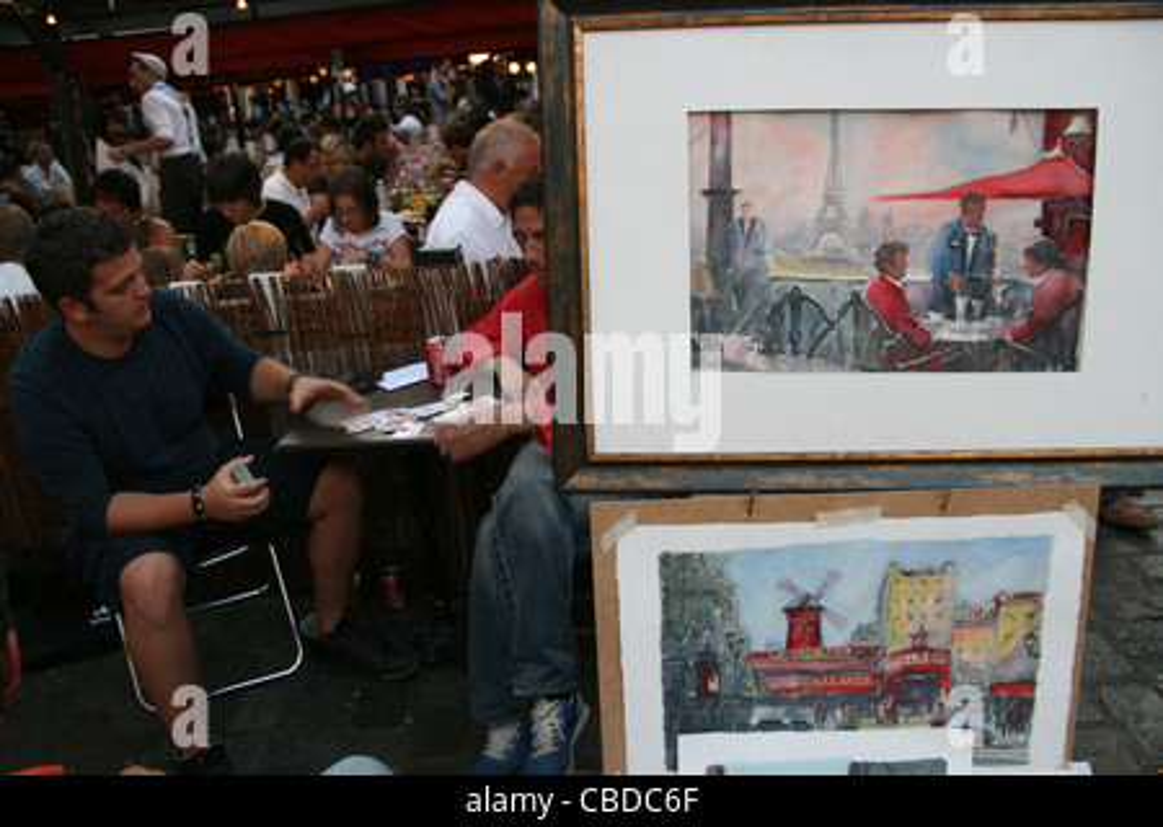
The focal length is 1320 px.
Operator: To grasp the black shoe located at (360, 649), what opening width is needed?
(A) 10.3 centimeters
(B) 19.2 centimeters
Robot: (A)
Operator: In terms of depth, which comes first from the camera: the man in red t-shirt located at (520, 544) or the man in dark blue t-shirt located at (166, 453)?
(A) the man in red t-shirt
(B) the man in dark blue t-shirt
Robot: (A)
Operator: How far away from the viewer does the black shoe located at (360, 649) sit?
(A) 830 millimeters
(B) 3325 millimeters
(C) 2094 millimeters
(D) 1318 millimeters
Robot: (B)
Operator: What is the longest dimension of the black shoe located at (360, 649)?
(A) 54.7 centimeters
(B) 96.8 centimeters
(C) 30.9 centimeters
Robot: (C)
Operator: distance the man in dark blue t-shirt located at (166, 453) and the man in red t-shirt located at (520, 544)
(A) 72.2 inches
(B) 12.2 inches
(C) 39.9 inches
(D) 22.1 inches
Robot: (C)
